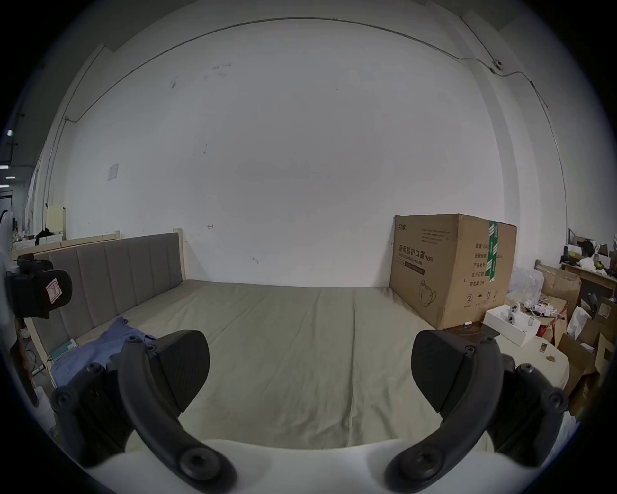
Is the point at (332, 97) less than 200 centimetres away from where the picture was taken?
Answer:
Yes
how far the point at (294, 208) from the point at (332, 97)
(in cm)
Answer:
87.2
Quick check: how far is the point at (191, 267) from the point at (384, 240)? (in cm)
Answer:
139.2
